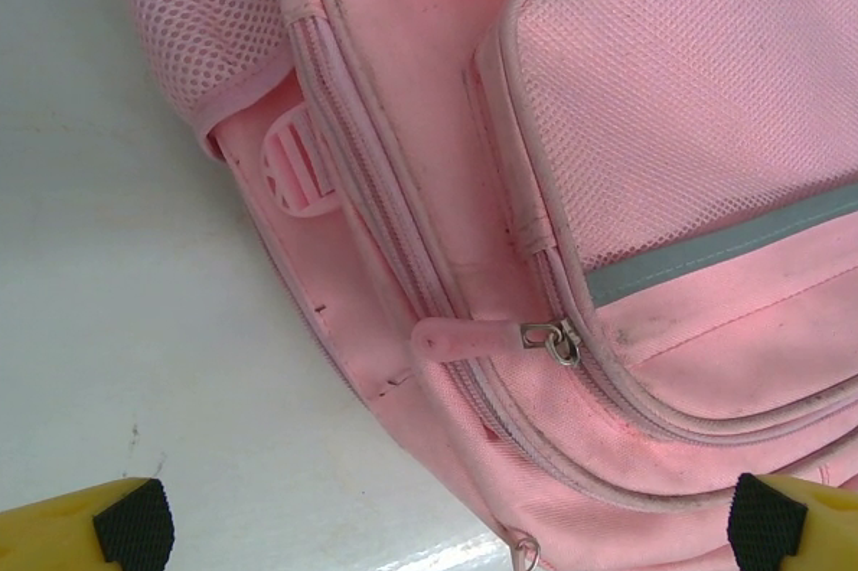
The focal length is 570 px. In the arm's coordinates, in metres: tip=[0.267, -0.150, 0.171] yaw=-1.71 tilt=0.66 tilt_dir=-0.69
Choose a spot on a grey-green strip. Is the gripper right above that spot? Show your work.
Grey-green strip: pixel (646, 270)
Where the gripper would land: (311, 414)
Offset right in the image: about 0.072 m
Offset up in the image: about 0.047 m
Image right, in the arm's axes = (cos(yaw), sin(yaw)) = (cos(-1.71), sin(-1.71)) = (-0.139, -0.990)
Image up, in the arm's axes = (-sin(yaw), cos(yaw)) = (0.990, -0.139)
Move = offset right * image right + offset up * image up = 0.072 * (-0.139, -0.990) + 0.047 * (0.990, -0.139) = (0.037, -0.078) m
New position = tip + move = (0.267, -0.150) + (0.037, -0.078) = (0.304, -0.228) m
Length of the move = sqrt(0.037^2 + (-0.078)^2) = 0.086 m
Lined up (within 0.02 m)? 0.086 >= 0.02, so no
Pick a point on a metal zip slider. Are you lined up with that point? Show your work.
Metal zip slider: pixel (557, 338)
Where the gripper would land: (311, 414)
Offset right in the image: about 0.044 m
Offset up in the image: about 0.028 m
Image right, in the arm's axes = (cos(yaw), sin(yaw)) = (cos(-1.71), sin(-1.71)) = (-0.139, -0.990)
Image up, in the arm's axes = (-sin(yaw), cos(yaw)) = (0.990, -0.139)
Move = offset right * image right + offset up * image up = 0.044 * (-0.139, -0.990) + 0.028 * (0.990, -0.139) = (0.022, -0.047) m
New position = tip + move = (0.267, -0.150) + (0.022, -0.047) = (0.289, -0.197) m
Length of the move = sqrt(0.022^2 + (-0.047)^2) = 0.052 m
Lined up (within 0.02 m)? 0.052 >= 0.02, so no
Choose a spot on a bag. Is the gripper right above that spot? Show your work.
Bag: pixel (573, 198)
Where the gripper would land: (311, 414)
Offset right in the image: about 0.050 m
Offset up in the image: about 0.066 m
Image right, in the arm's axes = (cos(yaw), sin(yaw)) = (cos(-1.71), sin(-1.71)) = (-0.139, -0.990)
Image up, in the arm's axes = (-sin(yaw), cos(yaw)) = (0.990, -0.139)
Move = offset right * image right + offset up * image up = 0.050 * (-0.139, -0.990) + 0.066 * (0.990, -0.139) = (0.058, -0.059) m
New position = tip + move = (0.267, -0.150) + (0.058, -0.059) = (0.325, -0.209) m
Length of the move = sqrt(0.058^2 + (-0.059)^2) = 0.083 m
Lined up (within 0.02 m)? 0.083 >= 0.02, so no
